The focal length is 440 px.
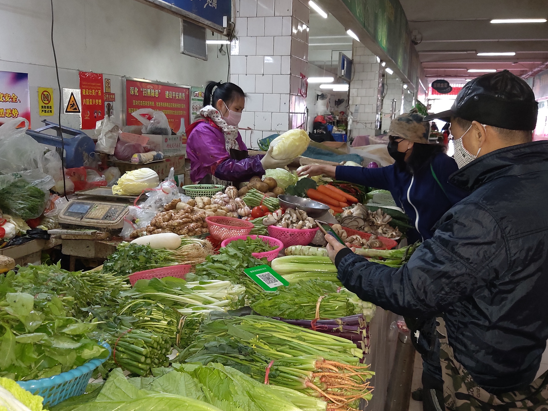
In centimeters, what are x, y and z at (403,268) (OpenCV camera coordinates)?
(54, 26, 185)

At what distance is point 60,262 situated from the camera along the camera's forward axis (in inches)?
96.0

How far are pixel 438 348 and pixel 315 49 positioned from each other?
800 inches

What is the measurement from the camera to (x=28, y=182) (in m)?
4.97

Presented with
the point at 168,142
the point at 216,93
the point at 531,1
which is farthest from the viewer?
the point at 531,1

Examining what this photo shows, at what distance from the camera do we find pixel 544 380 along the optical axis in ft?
6.35

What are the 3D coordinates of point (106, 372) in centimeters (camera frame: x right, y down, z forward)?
(-62, 62, 165)

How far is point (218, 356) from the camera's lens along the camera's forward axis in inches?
65.8

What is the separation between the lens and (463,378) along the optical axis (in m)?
1.96

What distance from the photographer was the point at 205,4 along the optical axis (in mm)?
5578

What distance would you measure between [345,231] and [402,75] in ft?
45.5

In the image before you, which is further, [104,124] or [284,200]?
[104,124]

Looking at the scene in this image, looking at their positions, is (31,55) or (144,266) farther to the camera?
(31,55)

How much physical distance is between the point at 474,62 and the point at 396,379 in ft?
78.7

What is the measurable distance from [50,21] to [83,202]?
542cm

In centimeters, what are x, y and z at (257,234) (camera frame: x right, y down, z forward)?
(-13, 24, 362)

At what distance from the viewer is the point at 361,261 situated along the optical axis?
209cm

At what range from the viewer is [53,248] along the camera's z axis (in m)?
5.05

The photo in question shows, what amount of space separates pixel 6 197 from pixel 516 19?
1456 cm

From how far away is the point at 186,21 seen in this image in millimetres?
5575

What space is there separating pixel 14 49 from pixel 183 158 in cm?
384

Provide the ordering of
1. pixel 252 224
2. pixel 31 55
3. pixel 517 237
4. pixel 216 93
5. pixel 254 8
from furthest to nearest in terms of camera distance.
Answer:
pixel 31 55, pixel 254 8, pixel 216 93, pixel 252 224, pixel 517 237

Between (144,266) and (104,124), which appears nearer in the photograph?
(144,266)
